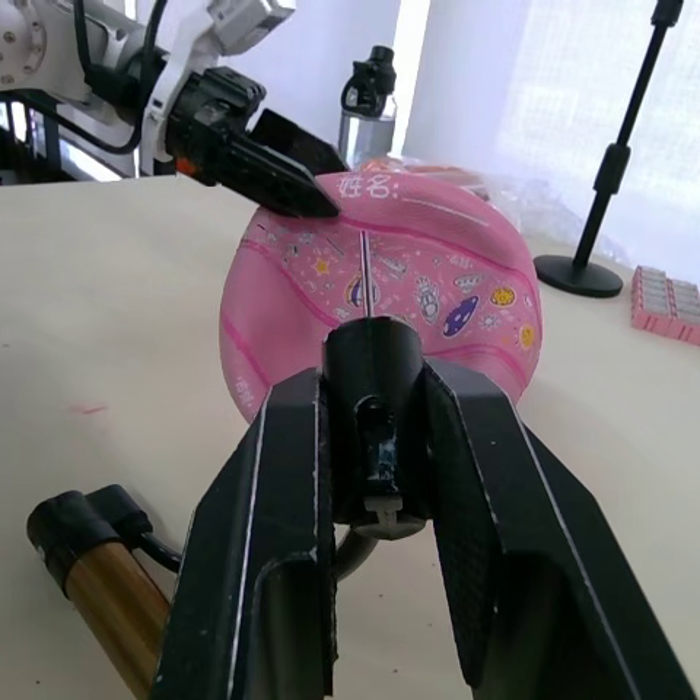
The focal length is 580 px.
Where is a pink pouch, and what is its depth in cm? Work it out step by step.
Location: (452, 270)
Opposite edges: (221, 301), (535, 279)
Size in the image = sqrt((535 - 221)^2 + (301 - 279)^2) = 315 px
Real size ≈ 15.5 cm
Distance = focal length * real size / size in the image = 580 * 15.5 / 315 = 28.5 cm
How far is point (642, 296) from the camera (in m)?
0.565
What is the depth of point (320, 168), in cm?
34.5
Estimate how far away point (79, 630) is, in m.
0.224
